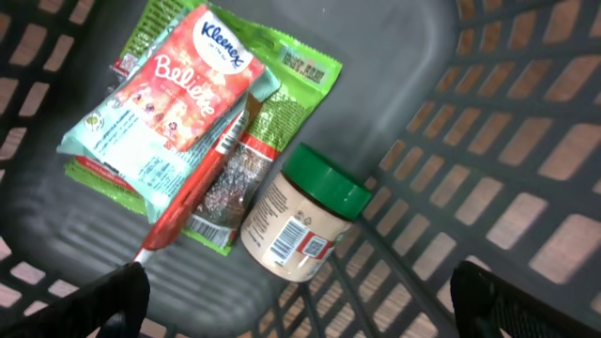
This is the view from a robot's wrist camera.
How far does the hand have to reach forward to get level with the basket seen at x=460, y=107?
A. 0.08m
B. 0.06m
C. 0.12m
D. 0.04m
C

How far must I push the gripper forward so the fingertips line up with the green ribbed round lid seen at x=317, y=175?
A. 0.15m
B. 0.10m
C. 0.07m
D. 0.21m
B

Teleop check — nudging the hand 0.14m forward, would it still be short of the green-lidded jar seen at x=314, y=201?
A. No
B. Yes
A

In the end effector's frame, what is the left/right and up/down move toward the basket seen at x=460, y=107?
A. 0.10m to the right / 0.02m up
B. 0.10m to the left / 0.02m down
C. 0.10m to the right / 0.02m down
D. 0.10m to the left / 0.02m up
A

Work out how far left or right the green-lidded jar seen at x=314, y=201 is from the claw. Roughly is fine.
0.01m to the right

